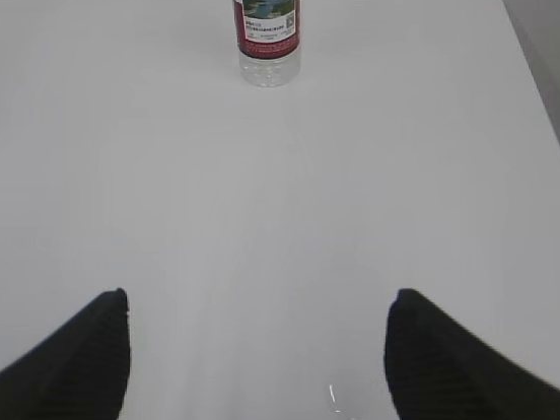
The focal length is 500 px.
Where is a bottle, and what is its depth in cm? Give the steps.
Location: (267, 2)
Opposite edges: (237, 32), (299, 32)
Span in the image = 299 - 237 = 62 px
True span: about 5.8 cm
Depth = focal length * true span / span in the image = 500 * 5.8 / 62 = 46.8 cm
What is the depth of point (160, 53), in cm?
55.1
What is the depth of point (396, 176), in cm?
42.4
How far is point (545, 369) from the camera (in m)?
0.32
